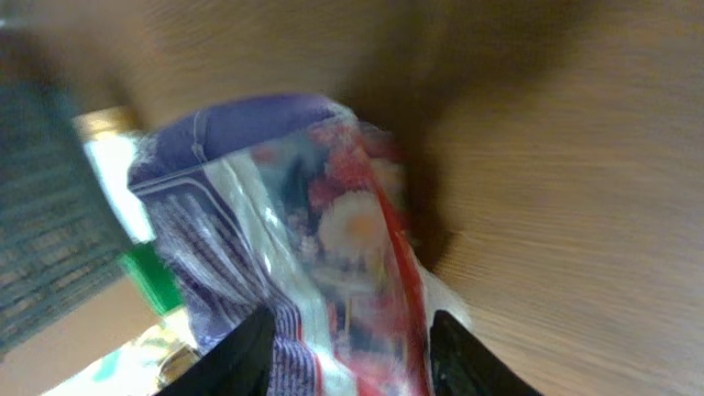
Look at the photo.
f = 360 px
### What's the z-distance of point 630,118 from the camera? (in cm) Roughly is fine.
About 10 centimeters.

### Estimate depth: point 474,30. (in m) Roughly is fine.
About 0.12 meters.

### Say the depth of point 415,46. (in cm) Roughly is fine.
About 13 centimeters.

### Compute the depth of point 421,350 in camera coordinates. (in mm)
About 103 millimeters.

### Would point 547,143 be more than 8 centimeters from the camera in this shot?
Yes.

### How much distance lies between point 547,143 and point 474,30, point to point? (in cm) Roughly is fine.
About 4 centimeters.

